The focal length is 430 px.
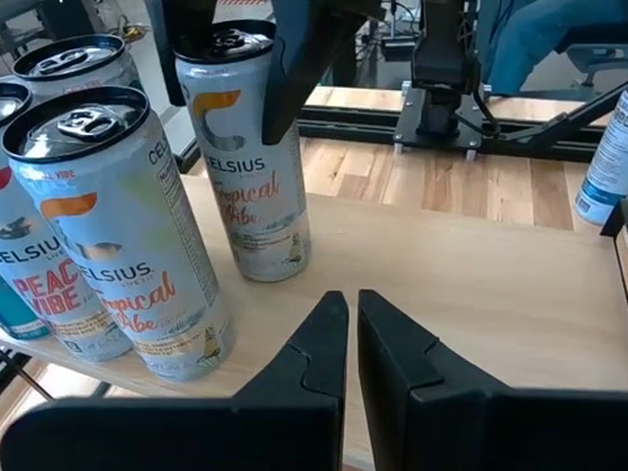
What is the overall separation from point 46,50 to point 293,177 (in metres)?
0.148

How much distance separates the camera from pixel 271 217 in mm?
255

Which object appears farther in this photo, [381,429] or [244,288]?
[244,288]

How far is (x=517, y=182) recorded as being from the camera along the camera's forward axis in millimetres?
580

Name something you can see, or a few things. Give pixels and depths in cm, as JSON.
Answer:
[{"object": "shelf", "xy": [462, 274], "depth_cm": 28.7}, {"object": "canned beverage", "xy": [247, 156], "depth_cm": 22.1}]

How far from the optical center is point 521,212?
53.7cm

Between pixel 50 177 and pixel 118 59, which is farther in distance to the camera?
pixel 118 59

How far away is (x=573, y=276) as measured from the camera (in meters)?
0.279

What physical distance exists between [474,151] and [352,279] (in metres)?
0.412

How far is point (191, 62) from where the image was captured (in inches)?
7.64

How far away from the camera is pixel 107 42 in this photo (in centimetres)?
22.3

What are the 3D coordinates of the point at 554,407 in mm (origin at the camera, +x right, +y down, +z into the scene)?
(20, 14, 35)

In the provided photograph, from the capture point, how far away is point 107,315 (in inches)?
9.10

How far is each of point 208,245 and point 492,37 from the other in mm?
1786

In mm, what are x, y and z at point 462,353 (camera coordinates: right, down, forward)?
(86, 69, 246)

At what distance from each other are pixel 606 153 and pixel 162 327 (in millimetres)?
488

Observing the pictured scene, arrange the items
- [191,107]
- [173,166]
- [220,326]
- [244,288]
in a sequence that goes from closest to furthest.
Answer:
[173,166] → [191,107] → [220,326] → [244,288]

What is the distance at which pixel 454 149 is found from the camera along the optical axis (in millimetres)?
630
